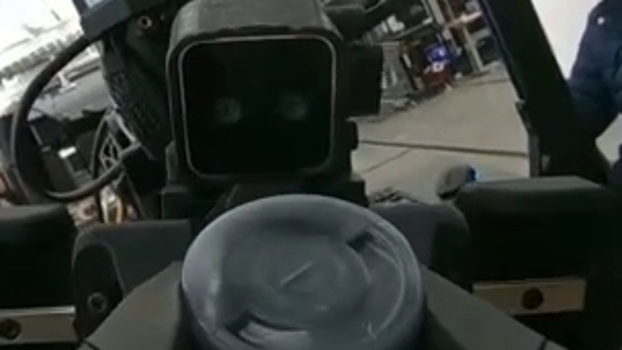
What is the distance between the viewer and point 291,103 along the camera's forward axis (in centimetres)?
19.1

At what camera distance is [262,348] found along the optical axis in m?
0.08

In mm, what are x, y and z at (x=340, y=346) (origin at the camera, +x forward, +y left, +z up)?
(83, -3, -21)

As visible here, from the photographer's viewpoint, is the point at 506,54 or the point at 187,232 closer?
the point at 187,232

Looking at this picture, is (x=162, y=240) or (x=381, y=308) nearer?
(x=381, y=308)

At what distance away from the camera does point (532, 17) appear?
2.058 ft

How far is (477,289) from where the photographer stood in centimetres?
18.2

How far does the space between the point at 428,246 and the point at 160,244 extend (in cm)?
6.5

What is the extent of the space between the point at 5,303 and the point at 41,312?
0.033 ft

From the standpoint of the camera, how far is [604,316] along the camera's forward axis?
18.8 cm

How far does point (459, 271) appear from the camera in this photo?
0.555 feet

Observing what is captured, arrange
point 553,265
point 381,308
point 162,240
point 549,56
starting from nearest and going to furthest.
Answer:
point 381,308, point 162,240, point 553,265, point 549,56

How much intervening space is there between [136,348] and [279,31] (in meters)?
0.13

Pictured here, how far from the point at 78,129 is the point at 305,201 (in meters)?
1.08

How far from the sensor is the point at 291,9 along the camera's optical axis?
0.20 metres

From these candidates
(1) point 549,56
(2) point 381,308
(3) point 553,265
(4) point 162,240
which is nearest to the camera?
(2) point 381,308

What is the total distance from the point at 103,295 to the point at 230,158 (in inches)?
2.26

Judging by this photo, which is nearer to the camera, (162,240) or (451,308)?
(451,308)

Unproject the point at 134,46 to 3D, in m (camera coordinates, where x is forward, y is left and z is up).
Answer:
(0.237, 0.065, 0.047)

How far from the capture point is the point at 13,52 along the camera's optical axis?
13.355ft

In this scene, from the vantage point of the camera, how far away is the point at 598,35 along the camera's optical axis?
1.66 m

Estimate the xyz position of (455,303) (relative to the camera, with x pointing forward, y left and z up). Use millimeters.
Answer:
(89, -19, -17)
